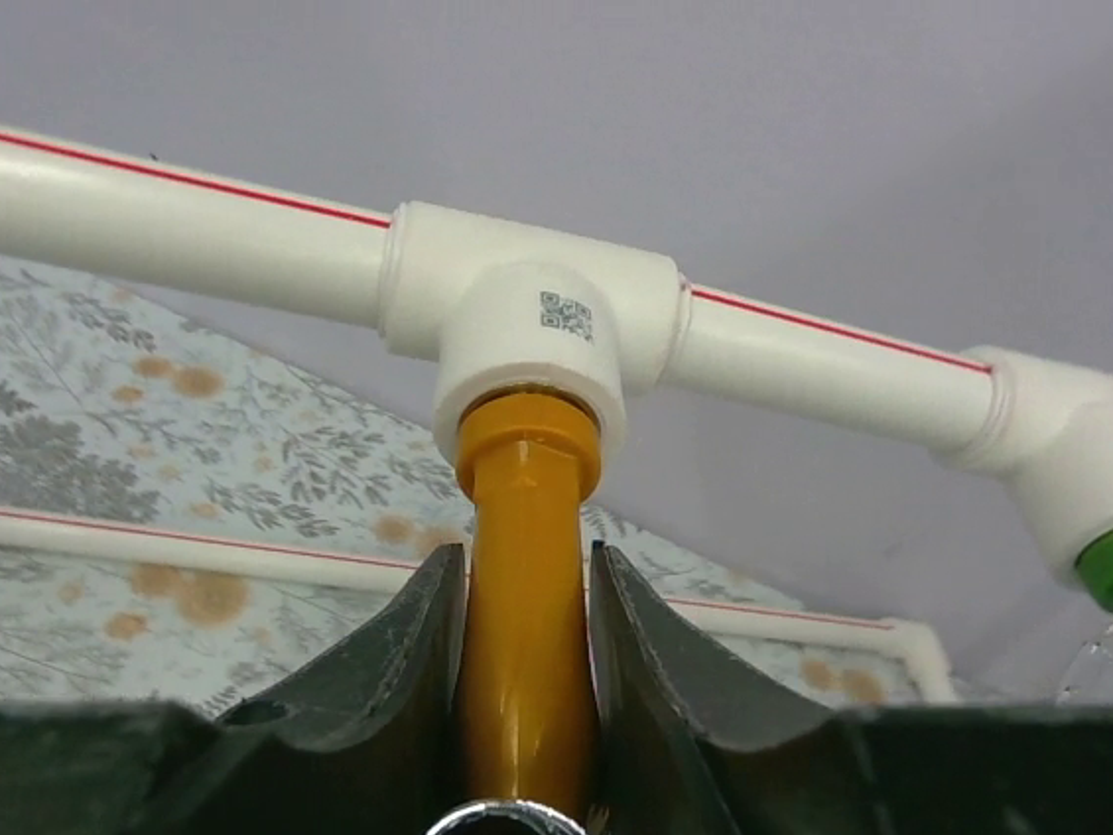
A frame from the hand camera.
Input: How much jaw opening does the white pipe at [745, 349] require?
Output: About 2 centimeters.
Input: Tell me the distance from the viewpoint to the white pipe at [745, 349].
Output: About 18 centimeters.
